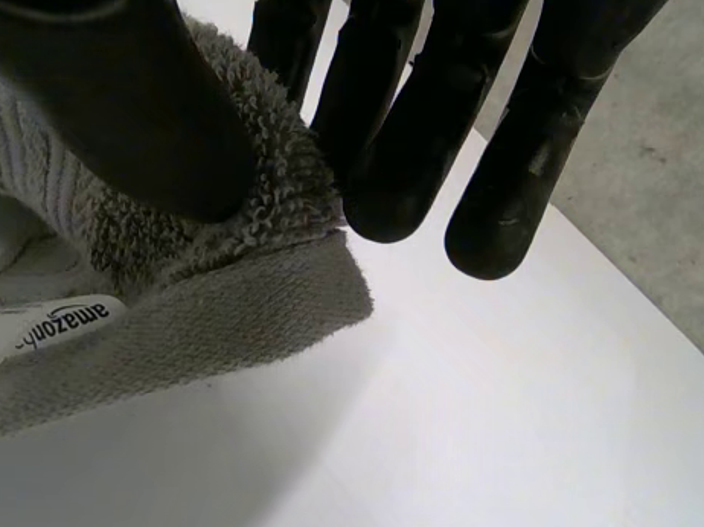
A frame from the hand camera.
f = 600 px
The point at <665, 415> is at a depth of 0.499 metres.
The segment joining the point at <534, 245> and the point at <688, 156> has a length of 0.209 metres.
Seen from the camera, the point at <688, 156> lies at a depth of 0.634 metres.
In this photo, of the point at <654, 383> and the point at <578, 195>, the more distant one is the point at <578, 195>.
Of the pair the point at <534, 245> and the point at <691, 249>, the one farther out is the point at <691, 249>.
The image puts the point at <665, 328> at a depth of 0.655 metres.
